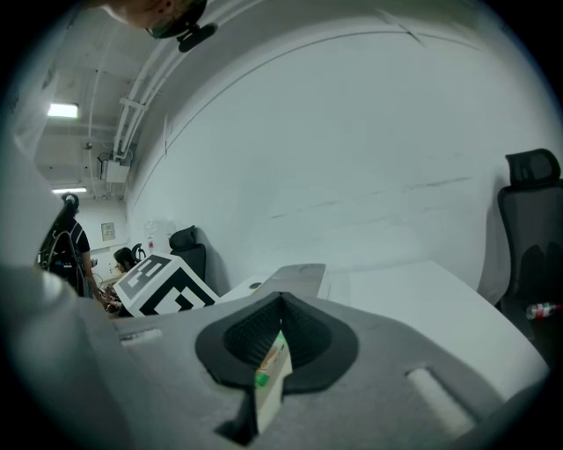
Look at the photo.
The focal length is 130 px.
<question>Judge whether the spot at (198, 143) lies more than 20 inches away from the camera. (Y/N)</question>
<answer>Y</answer>
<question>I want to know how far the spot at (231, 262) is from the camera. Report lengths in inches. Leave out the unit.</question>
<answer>32.1</answer>
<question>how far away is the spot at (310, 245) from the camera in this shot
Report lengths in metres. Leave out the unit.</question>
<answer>0.596</answer>
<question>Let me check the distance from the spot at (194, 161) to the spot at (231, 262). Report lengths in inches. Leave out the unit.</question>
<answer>33.2</answer>
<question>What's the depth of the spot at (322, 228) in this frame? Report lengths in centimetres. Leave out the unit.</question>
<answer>56.8</answer>
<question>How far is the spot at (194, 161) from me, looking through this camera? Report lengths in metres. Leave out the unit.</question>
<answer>0.884</answer>
